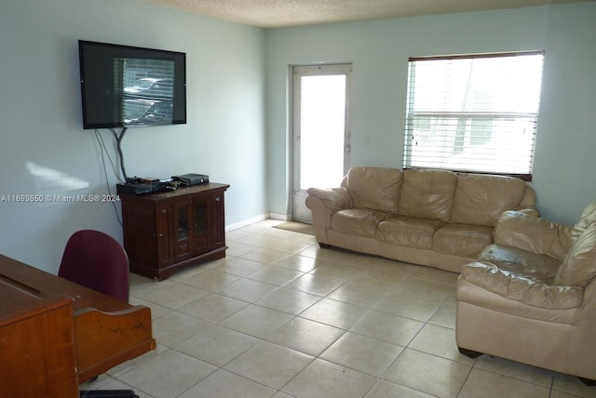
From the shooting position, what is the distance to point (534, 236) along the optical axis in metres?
3.83

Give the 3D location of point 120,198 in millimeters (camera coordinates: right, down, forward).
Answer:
(-1685, -4, 4375)

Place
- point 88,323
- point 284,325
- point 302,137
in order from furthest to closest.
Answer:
1. point 302,137
2. point 284,325
3. point 88,323

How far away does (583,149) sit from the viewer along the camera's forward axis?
4480mm

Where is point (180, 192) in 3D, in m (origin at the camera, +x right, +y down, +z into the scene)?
(-1.12, -0.06, 4.38)

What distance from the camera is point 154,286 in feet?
13.5

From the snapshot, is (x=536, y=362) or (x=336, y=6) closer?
(x=536, y=362)

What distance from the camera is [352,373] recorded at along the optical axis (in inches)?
110

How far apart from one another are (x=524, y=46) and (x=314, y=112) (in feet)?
8.60

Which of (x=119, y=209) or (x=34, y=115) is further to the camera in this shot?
(x=119, y=209)

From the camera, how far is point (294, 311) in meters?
3.63

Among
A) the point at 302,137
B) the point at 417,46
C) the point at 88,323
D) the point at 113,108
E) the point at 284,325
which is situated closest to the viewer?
the point at 88,323

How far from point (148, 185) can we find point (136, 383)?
6.82 feet

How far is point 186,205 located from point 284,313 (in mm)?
1527

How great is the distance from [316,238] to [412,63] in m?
2.31

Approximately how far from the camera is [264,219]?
259 inches

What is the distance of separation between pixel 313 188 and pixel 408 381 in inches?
112

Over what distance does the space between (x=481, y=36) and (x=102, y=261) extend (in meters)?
4.32

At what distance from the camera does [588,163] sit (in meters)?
4.47

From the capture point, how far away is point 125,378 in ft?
8.85

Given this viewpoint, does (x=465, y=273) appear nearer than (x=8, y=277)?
No

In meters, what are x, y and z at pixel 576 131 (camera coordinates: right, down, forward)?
(2.72, -0.66, 4.49)

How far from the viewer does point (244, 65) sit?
19.3 ft
